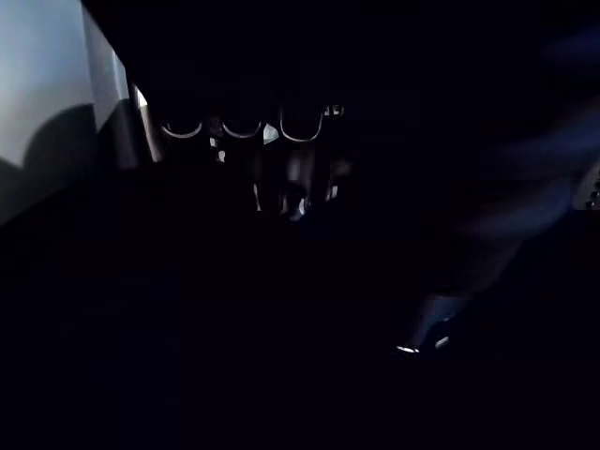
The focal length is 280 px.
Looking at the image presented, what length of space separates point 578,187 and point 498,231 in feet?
0.079

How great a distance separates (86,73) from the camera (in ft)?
0.247

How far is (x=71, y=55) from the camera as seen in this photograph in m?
0.070

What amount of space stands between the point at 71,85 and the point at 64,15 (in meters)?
0.016

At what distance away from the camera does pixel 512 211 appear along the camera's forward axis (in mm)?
84

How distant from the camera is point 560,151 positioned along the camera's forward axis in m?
0.077

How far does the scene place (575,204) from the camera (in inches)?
3.24

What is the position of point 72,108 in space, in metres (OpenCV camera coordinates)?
(-0.063, -0.034, 0.076)

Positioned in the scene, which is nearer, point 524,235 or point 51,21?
point 51,21

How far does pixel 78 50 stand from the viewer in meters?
0.071

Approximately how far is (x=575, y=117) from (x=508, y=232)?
3.3 cm

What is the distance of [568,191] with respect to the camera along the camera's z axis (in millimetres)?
79

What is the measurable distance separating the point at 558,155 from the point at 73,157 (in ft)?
0.440

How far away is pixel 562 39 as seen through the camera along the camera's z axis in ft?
0.218

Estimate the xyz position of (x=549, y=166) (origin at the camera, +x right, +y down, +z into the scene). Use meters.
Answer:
(0.068, -0.019, 0.079)

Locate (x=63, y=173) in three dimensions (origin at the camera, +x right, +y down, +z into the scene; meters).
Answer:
(-0.067, -0.017, 0.077)

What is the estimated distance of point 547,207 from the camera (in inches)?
3.20

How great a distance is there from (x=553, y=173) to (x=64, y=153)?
0.135m
